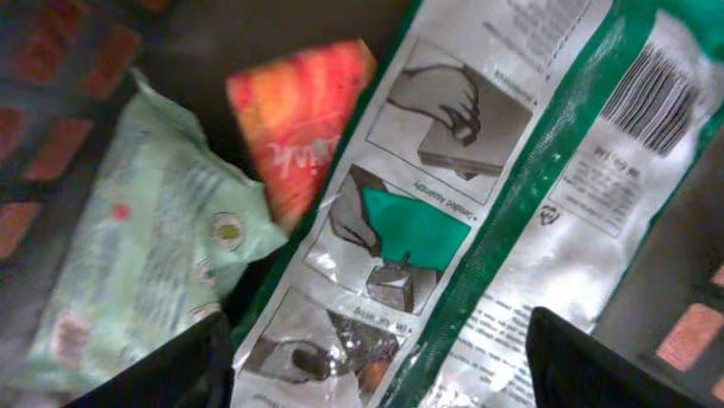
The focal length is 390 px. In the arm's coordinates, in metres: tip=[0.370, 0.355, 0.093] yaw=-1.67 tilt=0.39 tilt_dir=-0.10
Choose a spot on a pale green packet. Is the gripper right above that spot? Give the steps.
Pale green packet: at (175, 228)
Where the gripper would land: (380, 281)
Error right in the image: about -0.064 m
Error up in the image: about 0.020 m
Image right, in the arm's axes = (cos(yaw), sin(yaw)) = (cos(-1.67), sin(-1.67)) = (-0.099, -0.995)
Image up, in the arm's axes = (-sin(yaw), cos(yaw)) = (0.995, -0.099)
Move = error right * image right + error up * image up = -0.064 * (-0.099, -0.995) + 0.020 * (0.995, -0.099) = (0.026, 0.062) m
New position = tip + move = (0.370, 0.355) + (0.026, 0.062) = (0.396, 0.417) m
Distance to move = sqrt(0.026^2 + 0.062^2) = 0.067 m
Lined up (within 0.02 m)? 0.067 >= 0.02, so no
